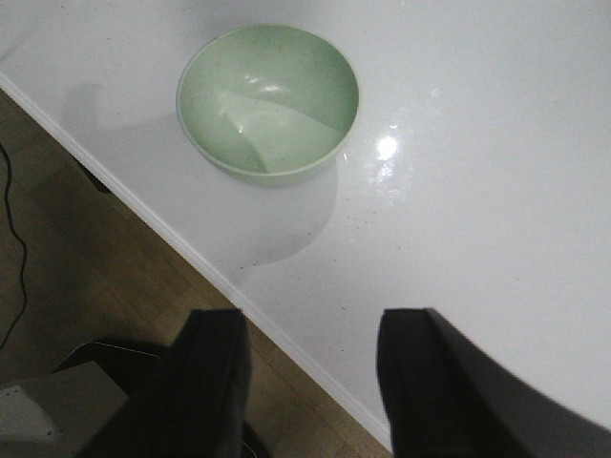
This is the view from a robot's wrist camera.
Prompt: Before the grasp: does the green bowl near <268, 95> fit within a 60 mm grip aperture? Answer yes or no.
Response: No

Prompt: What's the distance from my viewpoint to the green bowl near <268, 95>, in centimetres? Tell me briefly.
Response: Along the camera's viewing axis, the green bowl near <268, 95> is 41.3 cm out.

